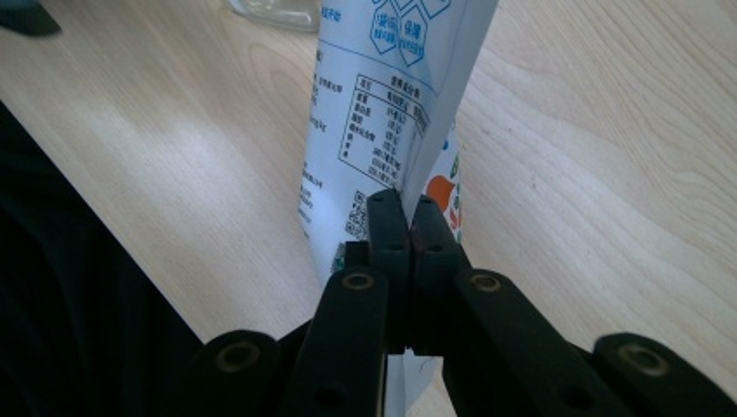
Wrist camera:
Depth reading at the point at (367,297)? 6.7cm.
Of the point at (464,383) and the point at (489,185), which sits deeper in the scene? The point at (489,185).
depth of the point at (650,277) 22.3cm.
I'm checking: the point at (21,285) further than 10cm from the camera? True or false? True.
how far away is the point at (524,162) from the camera in this shot 22.4cm.
How far does the camera sit from the point at (212,303)? 22.9cm.
